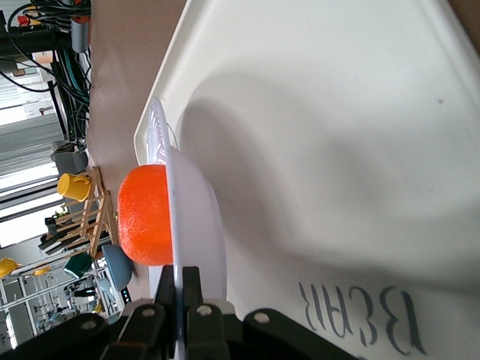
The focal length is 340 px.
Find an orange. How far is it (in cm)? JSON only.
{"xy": [143, 212], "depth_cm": 19.6}
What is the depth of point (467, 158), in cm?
10.0
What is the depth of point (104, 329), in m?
0.110
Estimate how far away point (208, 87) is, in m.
0.234
